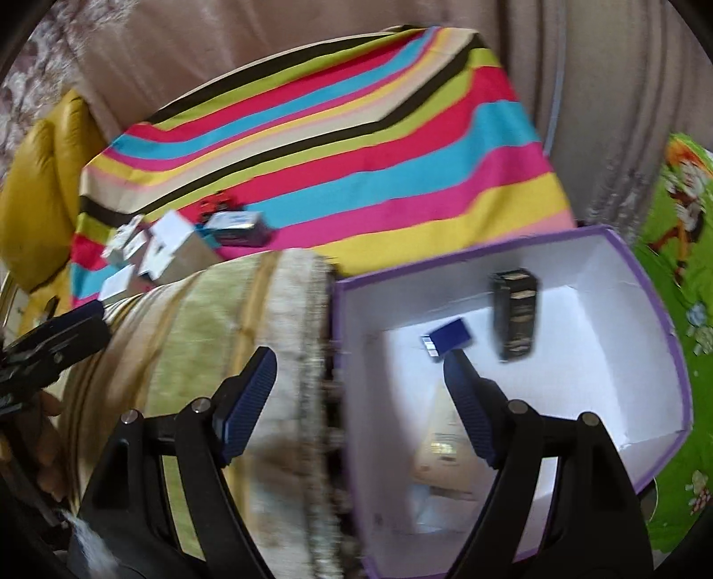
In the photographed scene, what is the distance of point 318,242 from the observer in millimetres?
260

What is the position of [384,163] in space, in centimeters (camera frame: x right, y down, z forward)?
(3.0, -14.1, 31.6)

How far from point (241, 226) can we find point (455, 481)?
30.1 centimetres

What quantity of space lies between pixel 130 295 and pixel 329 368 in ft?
0.90

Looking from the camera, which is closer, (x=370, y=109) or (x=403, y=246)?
(x=403, y=246)

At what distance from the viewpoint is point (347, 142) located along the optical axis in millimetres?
369

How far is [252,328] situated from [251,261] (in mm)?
62

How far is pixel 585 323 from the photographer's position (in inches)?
9.89

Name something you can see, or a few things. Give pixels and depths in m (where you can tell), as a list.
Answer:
- flat packet [448, 338]: 0.265 m
- storage box [660, 356]

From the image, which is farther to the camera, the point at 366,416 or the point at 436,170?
the point at 436,170

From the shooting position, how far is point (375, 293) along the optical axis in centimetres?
23.5

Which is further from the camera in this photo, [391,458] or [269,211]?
[269,211]

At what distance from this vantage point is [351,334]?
0.23m

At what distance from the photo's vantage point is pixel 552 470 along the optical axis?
6.96 inches

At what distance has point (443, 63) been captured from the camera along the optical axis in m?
0.32

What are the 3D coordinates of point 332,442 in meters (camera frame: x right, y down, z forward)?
(-0.016, 0.092, 0.134)

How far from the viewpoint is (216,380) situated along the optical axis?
0.396 ft

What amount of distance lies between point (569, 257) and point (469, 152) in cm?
16.1
